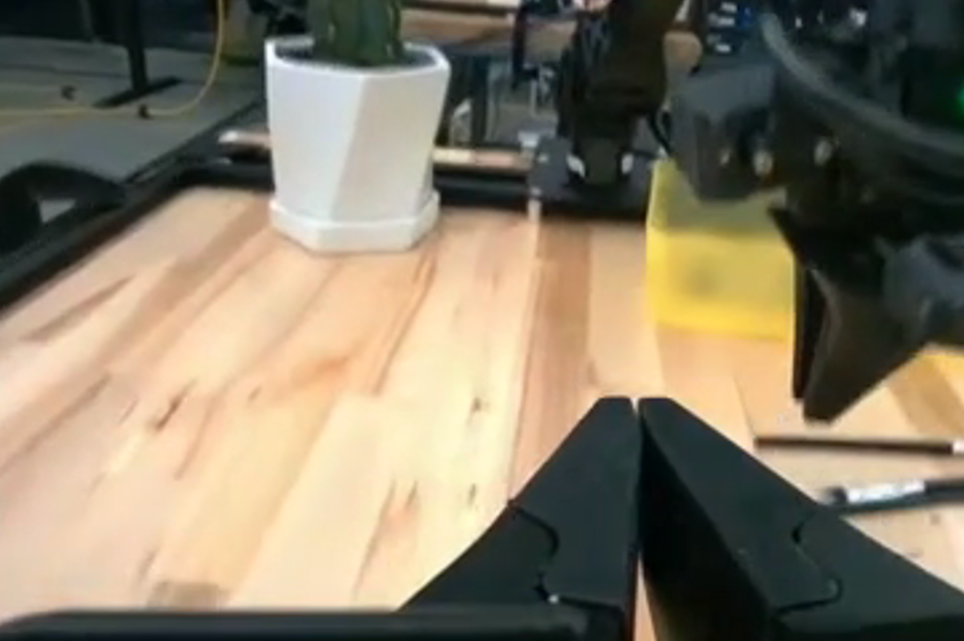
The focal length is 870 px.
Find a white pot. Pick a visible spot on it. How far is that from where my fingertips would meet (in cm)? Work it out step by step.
Where the fingertips would meet: pixel (646, 440), depth ≈ 11.0 cm
White pot: pixel (356, 118), depth ≈ 60.4 cm
Ahead = object depth − fingertip depth = 60.4 − 11.0 = 49.4 cm
Right of the fingertips ≈ -15.7 cm
Down from the fingertips ≈ -13.8 cm
Total distance = √(ahead² + right² + down²) = √(49.4² + (-15.7)² + (-13.8)²) = 53.6 cm
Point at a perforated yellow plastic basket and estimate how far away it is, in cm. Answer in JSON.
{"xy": [716, 263], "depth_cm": 54.3}
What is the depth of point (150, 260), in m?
0.61
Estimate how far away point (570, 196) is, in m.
0.75
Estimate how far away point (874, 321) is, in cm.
29.7
